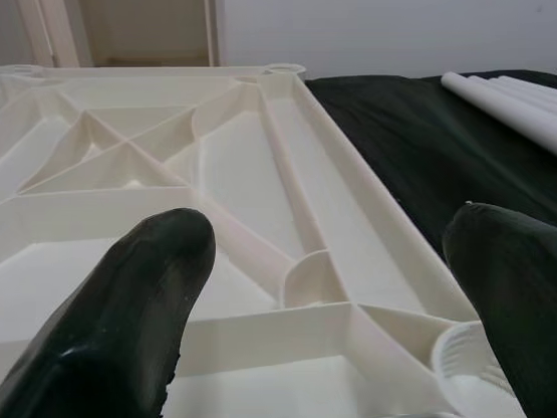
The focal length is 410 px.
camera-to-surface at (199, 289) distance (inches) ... 3.8
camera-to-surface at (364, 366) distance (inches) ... 5.9
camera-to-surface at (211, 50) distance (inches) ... 25.5
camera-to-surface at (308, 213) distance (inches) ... 9.3
